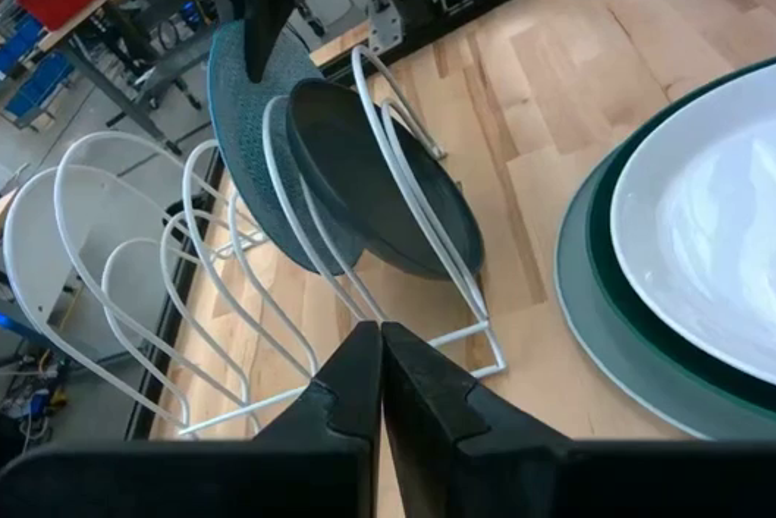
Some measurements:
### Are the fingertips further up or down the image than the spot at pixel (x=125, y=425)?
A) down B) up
B

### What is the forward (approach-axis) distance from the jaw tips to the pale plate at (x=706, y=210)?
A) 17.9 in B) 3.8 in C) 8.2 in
C

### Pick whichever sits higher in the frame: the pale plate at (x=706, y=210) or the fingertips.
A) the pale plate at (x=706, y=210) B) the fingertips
A

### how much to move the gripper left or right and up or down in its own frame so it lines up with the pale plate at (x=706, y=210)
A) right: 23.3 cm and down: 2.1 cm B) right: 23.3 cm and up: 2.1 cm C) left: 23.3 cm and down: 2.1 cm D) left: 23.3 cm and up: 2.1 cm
A

